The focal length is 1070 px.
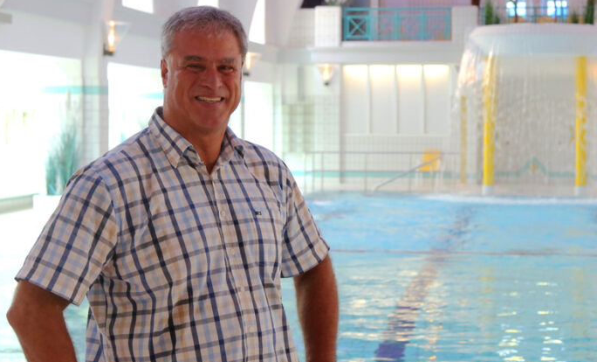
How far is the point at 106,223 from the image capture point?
6.43ft

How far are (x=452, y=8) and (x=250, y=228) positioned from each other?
71.1 feet

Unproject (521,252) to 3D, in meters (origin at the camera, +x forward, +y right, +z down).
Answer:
(11.31, 2.36, 0.75)

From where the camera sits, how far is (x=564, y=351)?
6543mm

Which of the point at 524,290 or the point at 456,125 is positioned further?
the point at 456,125

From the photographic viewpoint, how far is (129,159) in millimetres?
2010

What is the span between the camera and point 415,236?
42.1 ft

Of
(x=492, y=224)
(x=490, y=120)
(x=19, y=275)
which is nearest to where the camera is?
(x=19, y=275)

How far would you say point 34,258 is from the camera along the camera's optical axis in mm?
1933

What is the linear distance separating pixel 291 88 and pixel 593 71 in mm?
7998

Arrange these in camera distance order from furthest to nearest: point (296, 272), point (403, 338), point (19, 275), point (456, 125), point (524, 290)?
point (456, 125)
point (524, 290)
point (403, 338)
point (296, 272)
point (19, 275)

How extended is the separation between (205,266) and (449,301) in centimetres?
655

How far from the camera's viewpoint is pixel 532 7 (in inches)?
929

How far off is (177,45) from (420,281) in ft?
24.6

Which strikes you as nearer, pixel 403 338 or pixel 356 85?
pixel 403 338

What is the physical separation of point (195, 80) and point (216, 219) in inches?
10.9

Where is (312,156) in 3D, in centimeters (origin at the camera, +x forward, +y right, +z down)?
(2370, 32, -55)

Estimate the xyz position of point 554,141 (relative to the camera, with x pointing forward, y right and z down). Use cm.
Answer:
(2199, 529, -82)

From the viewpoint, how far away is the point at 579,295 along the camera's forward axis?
8631 millimetres

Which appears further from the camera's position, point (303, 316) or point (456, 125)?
point (456, 125)

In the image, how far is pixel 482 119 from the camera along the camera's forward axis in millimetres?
19757

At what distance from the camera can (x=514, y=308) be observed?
8.06m

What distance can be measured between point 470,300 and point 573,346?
1.80 meters
